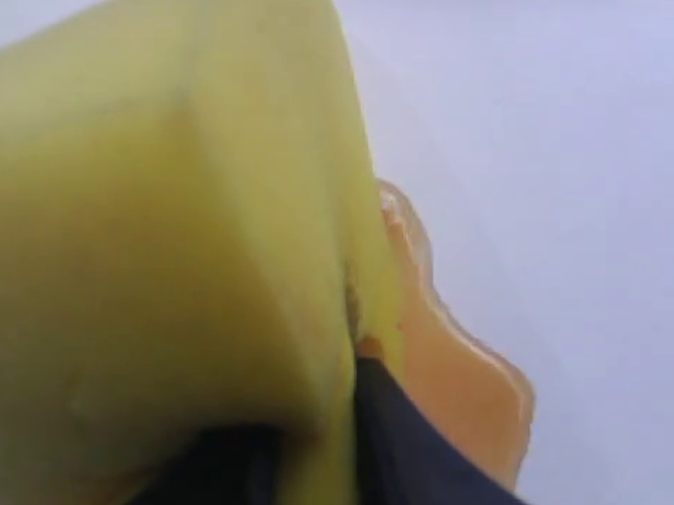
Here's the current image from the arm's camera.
(1) Please estimate how far pixel (x=503, y=347) lies from pixel (x=644, y=348). Use centimetres.
Solution: 2.5
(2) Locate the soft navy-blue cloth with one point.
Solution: Soft navy-blue cloth not visible.
(3) Would the amber spill be more than 7.4 cm from the camera in this shot? (yes/no)
Solution: Yes.
